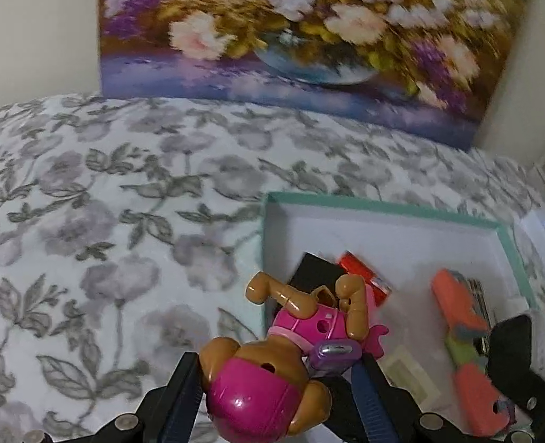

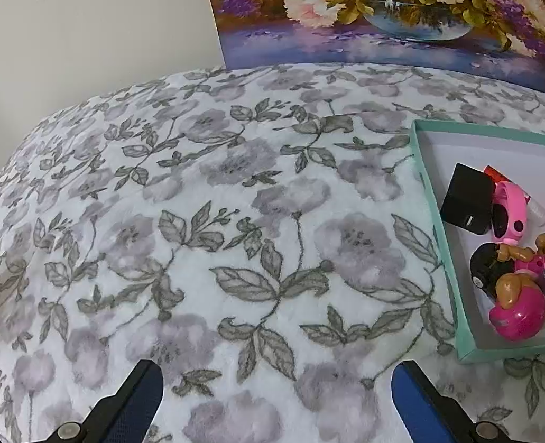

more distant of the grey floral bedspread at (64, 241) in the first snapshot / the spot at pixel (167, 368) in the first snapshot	The grey floral bedspread at (64, 241) in the first snapshot
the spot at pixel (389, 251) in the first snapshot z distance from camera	12 inches
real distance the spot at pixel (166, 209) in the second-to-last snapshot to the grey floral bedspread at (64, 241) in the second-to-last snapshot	4 inches
